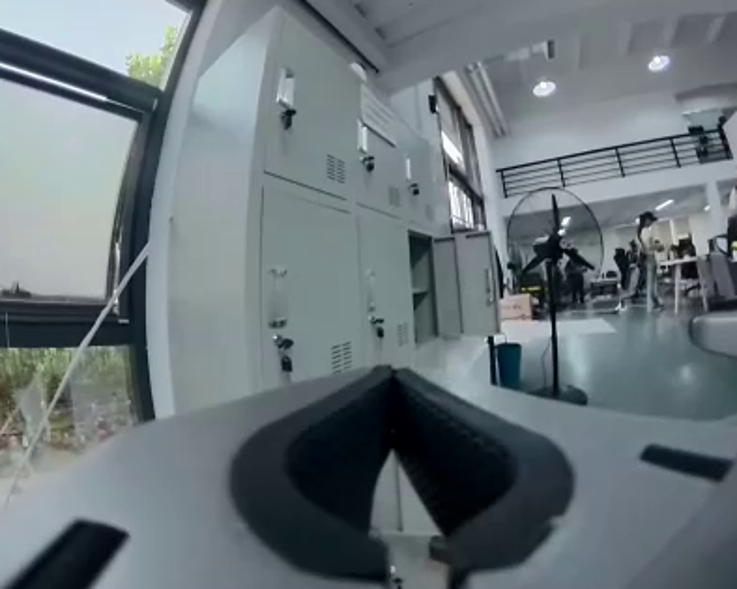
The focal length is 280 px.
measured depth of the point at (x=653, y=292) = 327.2 cm
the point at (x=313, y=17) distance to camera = 106.3 cm
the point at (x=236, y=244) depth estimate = 46.4 cm
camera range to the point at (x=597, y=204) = 457.4 cm
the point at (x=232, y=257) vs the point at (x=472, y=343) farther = the point at (x=472, y=343)
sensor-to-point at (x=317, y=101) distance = 56.7 cm
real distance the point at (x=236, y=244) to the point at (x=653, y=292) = 547.6 cm
